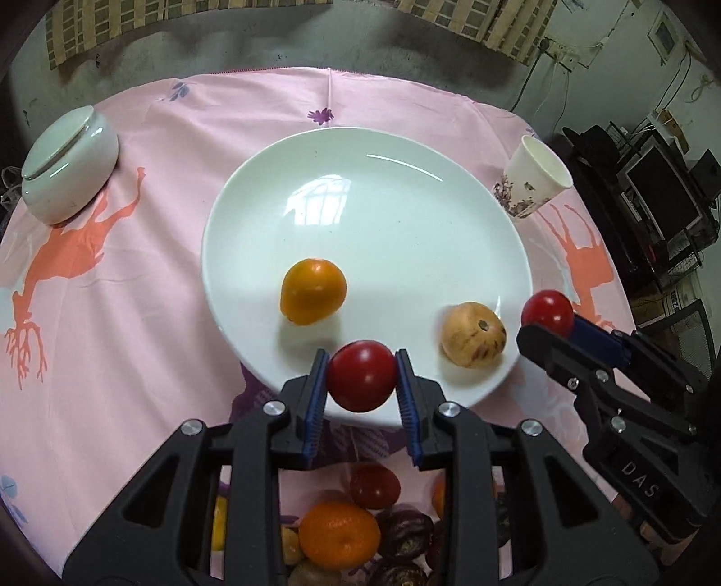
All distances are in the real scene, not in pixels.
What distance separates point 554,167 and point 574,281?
13.3 centimetres

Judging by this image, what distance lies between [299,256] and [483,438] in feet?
0.561

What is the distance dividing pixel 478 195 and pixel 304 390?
24.2 cm

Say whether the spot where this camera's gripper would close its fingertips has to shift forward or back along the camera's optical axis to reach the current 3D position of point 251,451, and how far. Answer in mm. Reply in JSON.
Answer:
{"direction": "back", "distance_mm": 72}

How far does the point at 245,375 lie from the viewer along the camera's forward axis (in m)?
0.159

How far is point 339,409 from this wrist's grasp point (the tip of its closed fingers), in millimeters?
31

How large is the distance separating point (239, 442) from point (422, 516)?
0.140 meters

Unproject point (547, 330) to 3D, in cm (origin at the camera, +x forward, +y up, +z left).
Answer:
(10.5, -2.0, -8.6)

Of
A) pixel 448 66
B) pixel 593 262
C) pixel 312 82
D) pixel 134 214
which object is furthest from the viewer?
pixel 448 66

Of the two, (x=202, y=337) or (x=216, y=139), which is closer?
(x=202, y=337)

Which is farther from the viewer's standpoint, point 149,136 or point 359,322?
point 149,136

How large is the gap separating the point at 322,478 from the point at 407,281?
153 millimetres

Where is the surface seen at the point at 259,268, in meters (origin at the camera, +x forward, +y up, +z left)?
(0.187, 0.013, 0.072)

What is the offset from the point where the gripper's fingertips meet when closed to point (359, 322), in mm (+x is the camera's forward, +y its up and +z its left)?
(58, 11, 0)

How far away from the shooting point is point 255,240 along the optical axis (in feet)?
0.638

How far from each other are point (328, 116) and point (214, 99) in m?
0.161

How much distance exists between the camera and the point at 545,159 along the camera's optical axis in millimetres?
238

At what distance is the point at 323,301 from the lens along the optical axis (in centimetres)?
15.7

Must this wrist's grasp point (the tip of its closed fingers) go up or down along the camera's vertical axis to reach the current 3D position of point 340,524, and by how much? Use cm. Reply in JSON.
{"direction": "down", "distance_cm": 8.9}

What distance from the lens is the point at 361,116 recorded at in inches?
11.27

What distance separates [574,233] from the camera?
0.290 metres

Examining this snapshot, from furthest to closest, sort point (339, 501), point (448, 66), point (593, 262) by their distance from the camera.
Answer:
point (448, 66), point (593, 262), point (339, 501)

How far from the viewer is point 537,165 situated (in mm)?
203

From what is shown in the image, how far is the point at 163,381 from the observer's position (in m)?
0.142

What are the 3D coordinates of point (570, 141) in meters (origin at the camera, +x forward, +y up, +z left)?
(0.798, 0.619, -0.893)

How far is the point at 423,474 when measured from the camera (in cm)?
15.5
